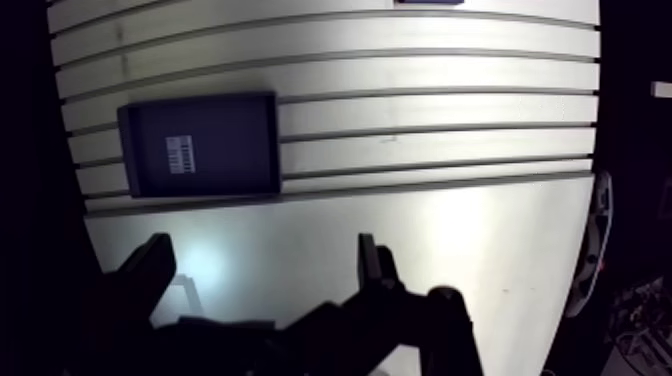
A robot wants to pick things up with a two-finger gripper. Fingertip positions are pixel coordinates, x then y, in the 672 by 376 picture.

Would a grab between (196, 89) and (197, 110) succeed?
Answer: Yes

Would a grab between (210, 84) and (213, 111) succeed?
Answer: Yes

